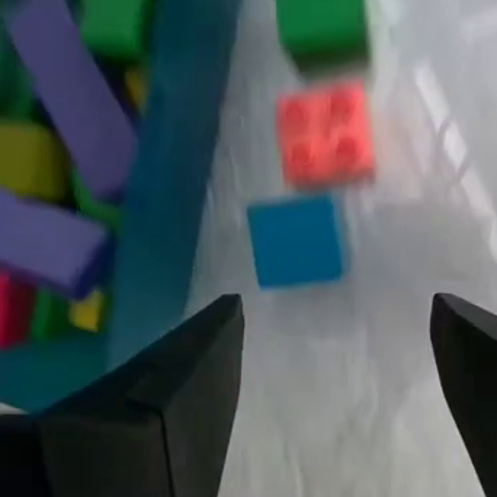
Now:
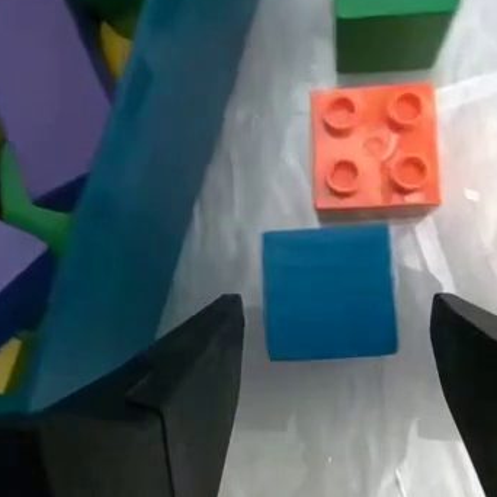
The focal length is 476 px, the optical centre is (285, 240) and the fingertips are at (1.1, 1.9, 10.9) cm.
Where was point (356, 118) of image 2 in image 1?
[307, 116]
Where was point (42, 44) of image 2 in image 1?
[87, 95]
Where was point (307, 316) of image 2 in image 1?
[282, 258]
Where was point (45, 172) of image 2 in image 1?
[102, 180]
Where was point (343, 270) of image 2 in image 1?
[301, 225]
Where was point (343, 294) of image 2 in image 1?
[303, 241]
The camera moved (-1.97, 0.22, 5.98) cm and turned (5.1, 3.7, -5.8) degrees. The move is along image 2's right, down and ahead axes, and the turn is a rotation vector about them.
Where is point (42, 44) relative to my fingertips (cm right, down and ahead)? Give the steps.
Match in image 1: (87, 95)
Lens distortion: small
Without the rotation = (87, 95) rotated by (-5.1, -3.7, 5.8) degrees = (69, 116)
Shift in y = 116 - 44 = 72 px
Pixels from centre = 116 - 240 = -124 px
Depth = (focal length * move down - pixels from centre * move ahead) / shift = (476 * 0.22 - (-124) * 5.98) / 72 = (104.72 - (-741.52)) / 72 = 846.24 / 72 = 11.8 cm
Right of the camera = (x - centre x) * depth / focal length = (42 - 285) * 11.8 / 476 = -6.0 cm
Down from the camera = (y - centre y) * depth / focal length = (44 - 240) * 11.8 / 476 = -4.9 cm
From the fingertips = (right, down, depth) - fingertips = (-6.0, -4.9, 11.8) - (1.1, 1.9, 10.9) = (-7.1, -6.8, 0.9) cm
Between the fingers? no
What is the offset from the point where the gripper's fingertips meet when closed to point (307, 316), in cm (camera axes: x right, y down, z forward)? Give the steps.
Match in image 1: (282, 258)
Lens distortion: small
Without the rotation = (282, 258) rotated by (-5.1, -3.7, 5.8) degrees = (247, 299)
Shift in x = 247 - 307 = -60 px
Pixels from centre = 247 - 285 = -38 px
Depth = (focal length * move right - pixels from centre * move ahead) / shift = (476 * (-1.97) - (-38) * 5.98) / (-60) = (-937.72 - (-227.24)) / (-60) = -710.48 / (-60) = 11.8 cm
Right of the camera = (x - centre x) * depth / focal length = (307 - 285) * 11.8 / 476 = 0.5 cm
Down from the camera = (y - centre y) * depth / focal length = (316 - 240) * 11.8 / 476 = 1.9 cm
From the fingertips = (right, down, depth) - fingertips = (0.5, 1.9, 11.8) - (1.1, 1.9, 10.9) = (-0.6, 0.0, 0.9) cm
Between the fingers? maybe
